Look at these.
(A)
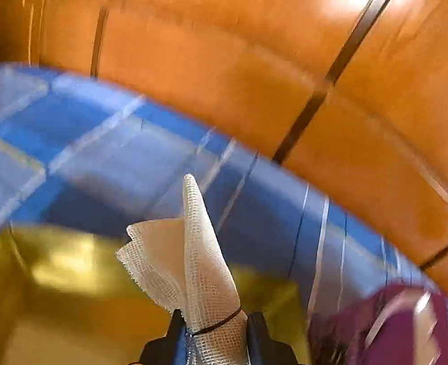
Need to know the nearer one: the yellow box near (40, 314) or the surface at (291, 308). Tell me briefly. I'd say the yellow box near (40, 314).
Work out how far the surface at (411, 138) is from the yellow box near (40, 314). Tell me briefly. ~50.4 cm
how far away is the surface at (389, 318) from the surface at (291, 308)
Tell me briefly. About 9.4 cm, straight-line.
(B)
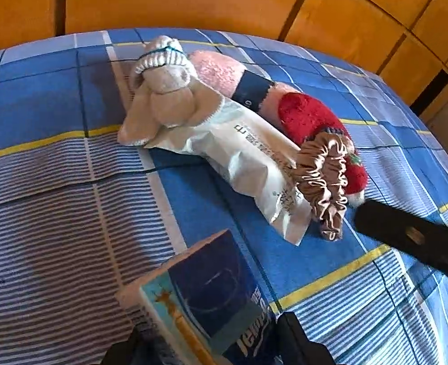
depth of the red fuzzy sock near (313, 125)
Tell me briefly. The depth is 22.3 cm.
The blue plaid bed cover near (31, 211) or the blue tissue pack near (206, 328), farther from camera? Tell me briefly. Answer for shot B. Farther: the blue plaid bed cover
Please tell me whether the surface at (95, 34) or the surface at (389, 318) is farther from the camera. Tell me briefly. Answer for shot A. That's the surface at (95, 34).
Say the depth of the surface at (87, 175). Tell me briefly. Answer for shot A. Close to 29.5 cm.
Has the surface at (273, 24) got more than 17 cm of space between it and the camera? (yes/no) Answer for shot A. Yes.
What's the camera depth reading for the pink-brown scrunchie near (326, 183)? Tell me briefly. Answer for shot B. The pink-brown scrunchie near (326, 183) sits about 16.6 cm away.
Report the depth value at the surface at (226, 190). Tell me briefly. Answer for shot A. The surface at (226, 190) sits about 35.3 cm away.
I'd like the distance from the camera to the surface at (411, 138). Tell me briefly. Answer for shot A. About 34.5 cm.
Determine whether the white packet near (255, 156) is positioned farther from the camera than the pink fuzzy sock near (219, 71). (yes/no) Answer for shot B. No.
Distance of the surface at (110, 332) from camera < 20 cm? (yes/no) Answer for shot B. Yes.
